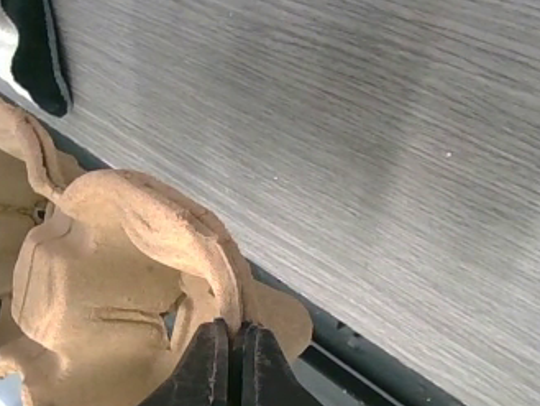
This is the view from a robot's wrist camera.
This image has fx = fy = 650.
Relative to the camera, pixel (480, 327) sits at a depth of 26.0 cm.
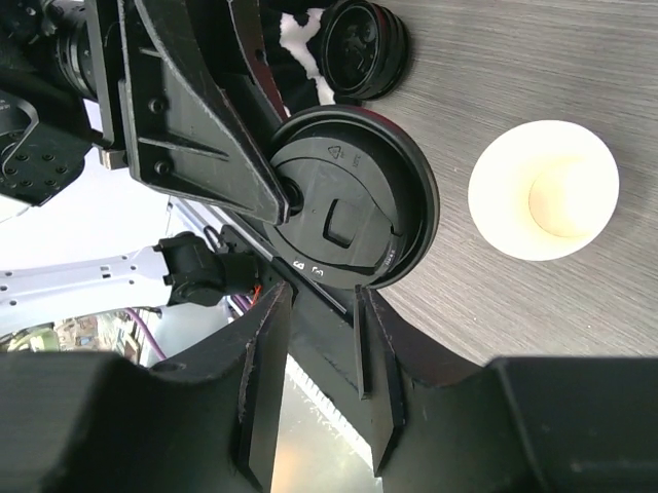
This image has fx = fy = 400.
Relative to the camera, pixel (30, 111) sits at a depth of 23.5 cm.
